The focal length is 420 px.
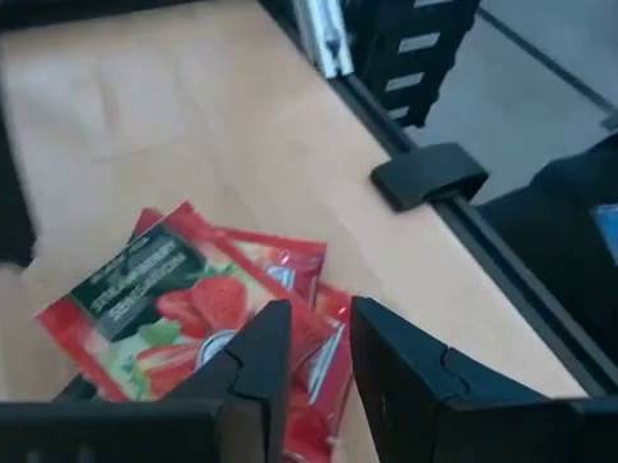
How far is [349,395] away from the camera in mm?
145

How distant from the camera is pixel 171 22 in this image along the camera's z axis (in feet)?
0.88

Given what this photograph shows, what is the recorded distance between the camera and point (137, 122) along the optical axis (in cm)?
21.1

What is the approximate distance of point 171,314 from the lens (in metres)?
0.14

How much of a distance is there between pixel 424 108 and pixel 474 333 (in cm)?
38.3

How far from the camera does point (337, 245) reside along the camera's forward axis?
0.597ft

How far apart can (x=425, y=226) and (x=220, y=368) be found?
146 mm

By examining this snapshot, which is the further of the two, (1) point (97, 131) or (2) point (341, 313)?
(1) point (97, 131)

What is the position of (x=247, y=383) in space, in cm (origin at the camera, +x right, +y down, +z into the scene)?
(-0.9, 2.3, 6.2)

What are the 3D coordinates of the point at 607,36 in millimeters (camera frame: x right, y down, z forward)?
(1525, -1002, 2250)

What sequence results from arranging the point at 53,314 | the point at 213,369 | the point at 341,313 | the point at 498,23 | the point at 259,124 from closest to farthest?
the point at 213,369
the point at 53,314
the point at 341,313
the point at 259,124
the point at 498,23

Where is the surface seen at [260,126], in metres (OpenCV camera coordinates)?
(-0.026, -0.056, 0.220)

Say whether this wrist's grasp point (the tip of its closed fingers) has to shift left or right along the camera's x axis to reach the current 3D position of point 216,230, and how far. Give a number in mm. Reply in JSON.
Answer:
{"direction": "left", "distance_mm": 38}

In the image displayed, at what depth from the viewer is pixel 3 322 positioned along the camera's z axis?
142 millimetres

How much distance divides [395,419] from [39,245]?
0.510ft

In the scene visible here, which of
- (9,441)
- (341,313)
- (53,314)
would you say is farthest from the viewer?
(341,313)

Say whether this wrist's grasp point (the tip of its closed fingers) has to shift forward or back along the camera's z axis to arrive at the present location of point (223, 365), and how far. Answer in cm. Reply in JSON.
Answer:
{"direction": "back", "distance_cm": 4.2}

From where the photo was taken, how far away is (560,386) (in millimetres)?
157

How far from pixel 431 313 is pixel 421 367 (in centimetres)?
10.4

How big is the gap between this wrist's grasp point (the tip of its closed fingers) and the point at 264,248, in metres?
0.06

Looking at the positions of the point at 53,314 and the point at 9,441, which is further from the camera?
the point at 53,314

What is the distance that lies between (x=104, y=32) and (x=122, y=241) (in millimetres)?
164

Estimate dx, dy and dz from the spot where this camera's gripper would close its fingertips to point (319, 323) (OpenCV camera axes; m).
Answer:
(0.001, 0.012, 0.037)

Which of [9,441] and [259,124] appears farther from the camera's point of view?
[259,124]

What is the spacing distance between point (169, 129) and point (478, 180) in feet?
0.52

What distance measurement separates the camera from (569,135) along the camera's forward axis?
1.65 m

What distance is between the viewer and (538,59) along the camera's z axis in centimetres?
200.4
